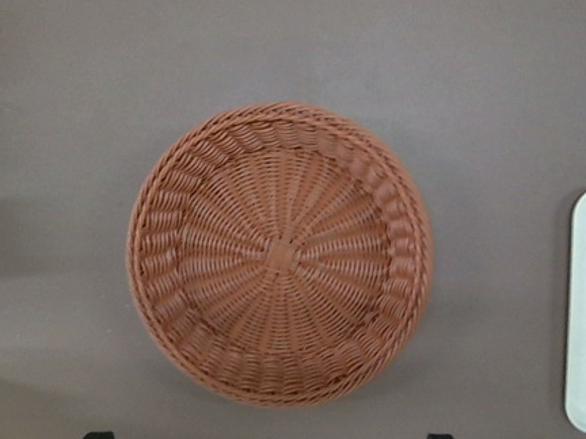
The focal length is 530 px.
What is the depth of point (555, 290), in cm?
54.9
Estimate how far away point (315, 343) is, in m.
0.552
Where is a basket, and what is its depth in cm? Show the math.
Pixel: (278, 245)
Opposite edges: (172, 147), (388, 362)
Span in the image = √((388 - 172)² + (362 - 147)²) = 305 px
Real span ≈ 28.9 cm
Depth = focal length · real span / span in the image = 530 · 28.9 / 305 = 50.2 cm
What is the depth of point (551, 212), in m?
0.538
